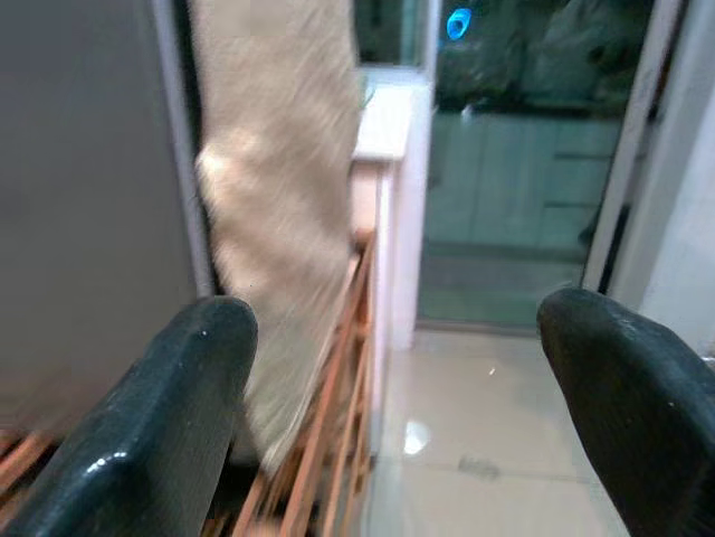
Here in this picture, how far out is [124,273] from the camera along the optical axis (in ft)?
0.848

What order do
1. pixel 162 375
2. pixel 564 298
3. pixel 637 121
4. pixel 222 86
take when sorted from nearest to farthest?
1. pixel 162 375
2. pixel 564 298
3. pixel 222 86
4. pixel 637 121

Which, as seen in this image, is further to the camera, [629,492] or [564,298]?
[564,298]

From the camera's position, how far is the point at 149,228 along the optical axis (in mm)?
242

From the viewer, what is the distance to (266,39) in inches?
8.74

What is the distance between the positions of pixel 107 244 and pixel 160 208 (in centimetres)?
4.3

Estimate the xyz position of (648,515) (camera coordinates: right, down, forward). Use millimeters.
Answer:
(43, 36, 67)

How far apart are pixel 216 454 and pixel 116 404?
24 mm

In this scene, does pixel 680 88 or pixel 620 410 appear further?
pixel 680 88

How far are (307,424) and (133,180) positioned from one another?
0.227 m

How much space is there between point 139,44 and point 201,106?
0.036 meters

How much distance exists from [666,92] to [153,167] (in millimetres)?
1313

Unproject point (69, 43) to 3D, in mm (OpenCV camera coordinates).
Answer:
(-131, -103, 208)

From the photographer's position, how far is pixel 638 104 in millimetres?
1162

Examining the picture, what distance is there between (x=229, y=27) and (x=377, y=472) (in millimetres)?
969

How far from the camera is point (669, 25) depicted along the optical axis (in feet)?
3.538

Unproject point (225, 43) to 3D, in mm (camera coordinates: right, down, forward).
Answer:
(-60, -102, 206)

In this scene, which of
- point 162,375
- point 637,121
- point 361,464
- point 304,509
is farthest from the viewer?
point 637,121

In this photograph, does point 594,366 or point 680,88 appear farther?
point 680,88

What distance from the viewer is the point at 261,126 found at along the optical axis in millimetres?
230

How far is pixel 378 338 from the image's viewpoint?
2.761ft

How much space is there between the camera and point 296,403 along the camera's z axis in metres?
0.322

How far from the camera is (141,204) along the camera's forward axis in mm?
237
